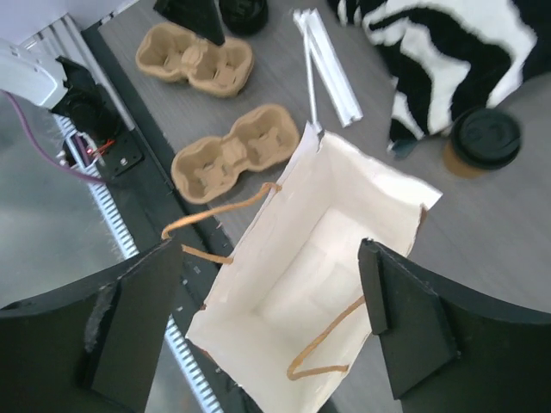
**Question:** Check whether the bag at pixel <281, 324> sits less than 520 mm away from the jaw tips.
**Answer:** yes

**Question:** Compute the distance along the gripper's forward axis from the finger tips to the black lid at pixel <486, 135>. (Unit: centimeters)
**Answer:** It's 26.8 cm.

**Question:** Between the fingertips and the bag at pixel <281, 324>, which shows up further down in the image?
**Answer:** The bag at pixel <281, 324> is further down in the image.

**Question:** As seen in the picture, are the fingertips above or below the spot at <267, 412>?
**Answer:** In the picture, the fingertips are above the spot at <267, 412>.

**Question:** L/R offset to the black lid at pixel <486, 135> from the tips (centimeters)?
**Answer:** That's 27.4 cm right.

